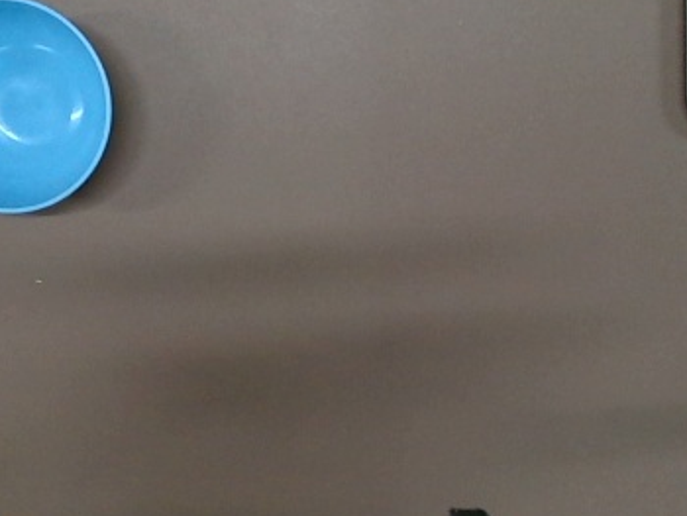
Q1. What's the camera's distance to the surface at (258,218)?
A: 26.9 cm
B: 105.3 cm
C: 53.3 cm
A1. C

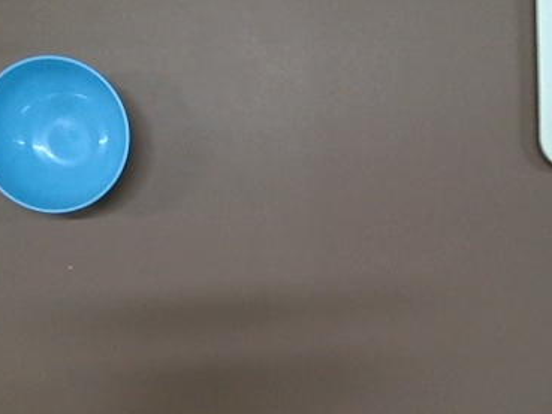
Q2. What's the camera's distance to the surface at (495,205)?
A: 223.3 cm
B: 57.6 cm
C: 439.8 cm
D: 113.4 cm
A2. B

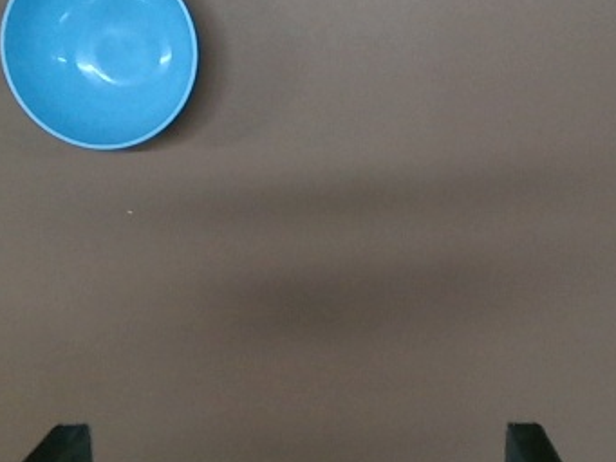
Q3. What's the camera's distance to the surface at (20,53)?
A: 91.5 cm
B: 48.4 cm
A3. B

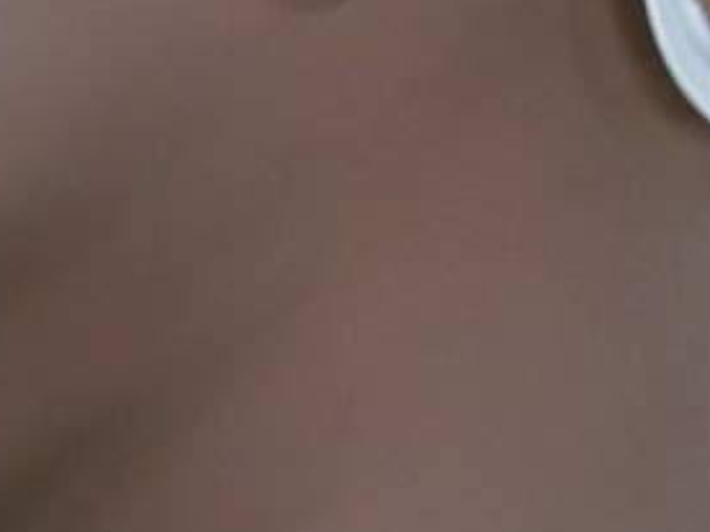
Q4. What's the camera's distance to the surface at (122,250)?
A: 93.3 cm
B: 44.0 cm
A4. B

